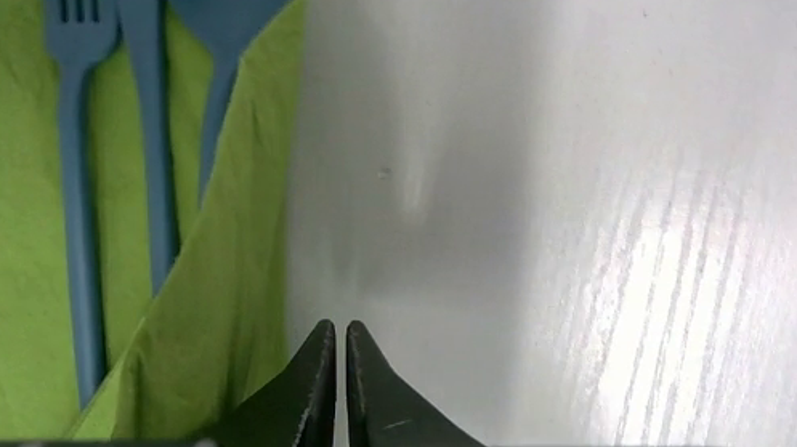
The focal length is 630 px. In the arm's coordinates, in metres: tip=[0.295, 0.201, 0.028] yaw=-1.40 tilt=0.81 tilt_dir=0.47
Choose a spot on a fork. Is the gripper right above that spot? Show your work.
Fork: at (69, 66)
Spot straight below the gripper: (354, 317)
Gap right in the image ≈ -0.074 m
Gap up in the image ≈ 0.065 m
Image right, in the arm's axes = (cos(yaw), sin(yaw)) = (cos(-1.40), sin(-1.40)) = (0.170, -0.985)
Image up, in the arm's axes = (-sin(yaw), cos(yaw)) = (0.985, 0.170)
Move = gap right * image right + gap up * image up = -0.074 * (0.170, -0.985) + 0.065 * (0.985, 0.170) = (0.051, 0.084) m
New position = tip + move = (0.295, 0.201) + (0.051, 0.084) = (0.346, 0.285) m
Length of the move = sqrt(0.051^2 + 0.084^2) = 0.098 m
Lined up (within 0.02 m)? 0.098 >= 0.02, so no
